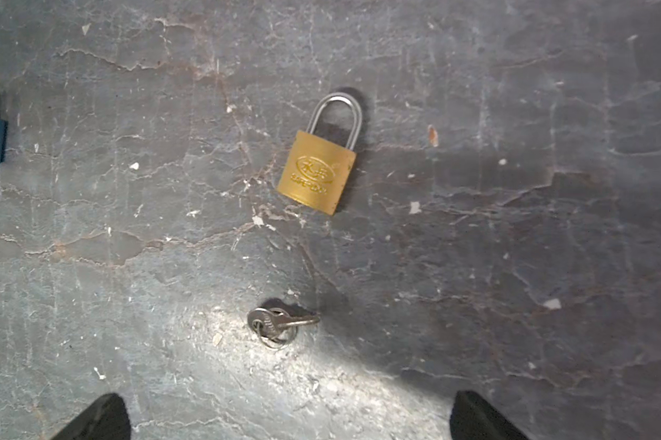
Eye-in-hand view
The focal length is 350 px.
Q1. Against the brass padlock seen at (x=317, y=173), is the key seen at (x=278, y=324) down or up in the picture?
A1. Down

Q2. The brass padlock seen at (x=317, y=173) left or right of gripper?
A2. Right

